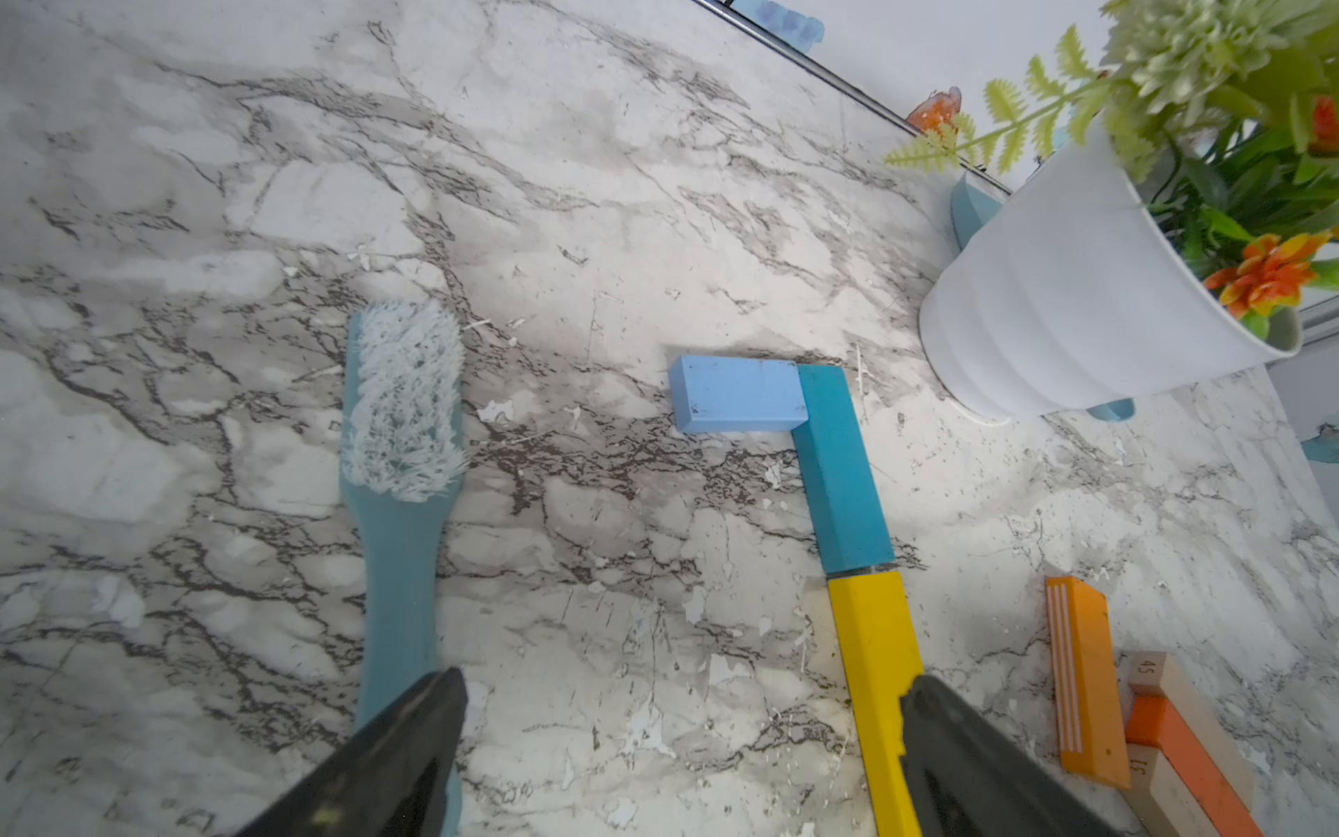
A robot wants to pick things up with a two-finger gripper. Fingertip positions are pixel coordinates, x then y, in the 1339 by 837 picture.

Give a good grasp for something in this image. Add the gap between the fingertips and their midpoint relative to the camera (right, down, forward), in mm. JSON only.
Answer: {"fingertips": [[243, 479], [532, 399]], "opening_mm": 87, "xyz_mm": [-91, 3, 159]}

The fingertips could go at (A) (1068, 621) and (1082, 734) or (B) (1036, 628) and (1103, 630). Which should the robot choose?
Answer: B

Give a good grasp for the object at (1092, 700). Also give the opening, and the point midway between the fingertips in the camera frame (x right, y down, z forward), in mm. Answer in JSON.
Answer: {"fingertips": [[1019, 586], [1119, 673]], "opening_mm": 78, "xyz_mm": [212, 103, 252]}

